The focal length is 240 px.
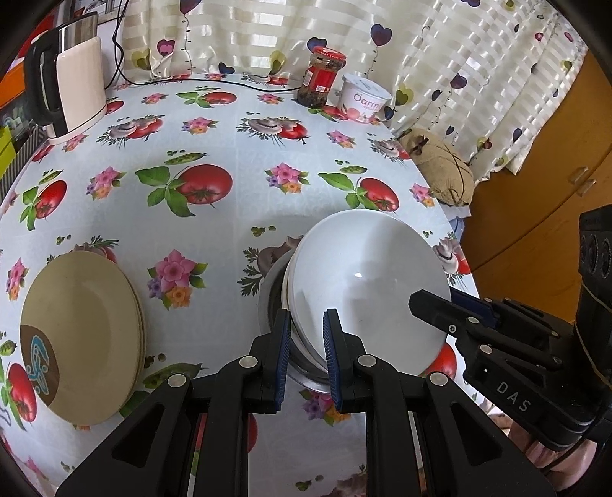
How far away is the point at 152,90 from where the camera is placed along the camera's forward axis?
13.04 inches

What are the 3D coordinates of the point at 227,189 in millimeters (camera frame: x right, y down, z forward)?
(-89, -78, 254)

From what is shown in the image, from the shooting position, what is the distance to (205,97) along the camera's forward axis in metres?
0.349

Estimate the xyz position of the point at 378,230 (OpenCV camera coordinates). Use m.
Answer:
(0.054, -0.019, 0.165)

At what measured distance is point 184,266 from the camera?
198 millimetres

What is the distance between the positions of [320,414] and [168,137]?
39.2 centimetres

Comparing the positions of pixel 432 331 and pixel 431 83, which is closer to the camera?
pixel 432 331

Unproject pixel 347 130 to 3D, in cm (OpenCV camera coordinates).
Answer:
(8.3, -24.7, 40.8)

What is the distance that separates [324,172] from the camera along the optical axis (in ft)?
1.042

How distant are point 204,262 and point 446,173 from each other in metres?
0.654

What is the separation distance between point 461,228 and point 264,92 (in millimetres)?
778

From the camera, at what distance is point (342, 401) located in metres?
0.064

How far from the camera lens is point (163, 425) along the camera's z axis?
0.142ft

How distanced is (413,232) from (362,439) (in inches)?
7.43

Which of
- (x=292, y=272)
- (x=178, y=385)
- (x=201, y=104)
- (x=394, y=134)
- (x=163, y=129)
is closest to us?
(x=178, y=385)

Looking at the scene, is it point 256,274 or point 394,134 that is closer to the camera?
point 256,274

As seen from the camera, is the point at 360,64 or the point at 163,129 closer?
the point at 163,129

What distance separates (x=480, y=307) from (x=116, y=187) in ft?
1.241

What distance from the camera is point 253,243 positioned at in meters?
0.231

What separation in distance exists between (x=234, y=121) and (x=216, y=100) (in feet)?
0.320

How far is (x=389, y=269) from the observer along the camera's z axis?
174 mm

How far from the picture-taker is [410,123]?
1.976 ft

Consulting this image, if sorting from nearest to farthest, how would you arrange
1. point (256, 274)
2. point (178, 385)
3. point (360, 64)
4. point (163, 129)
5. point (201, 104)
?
point (178, 385), point (256, 274), point (163, 129), point (201, 104), point (360, 64)
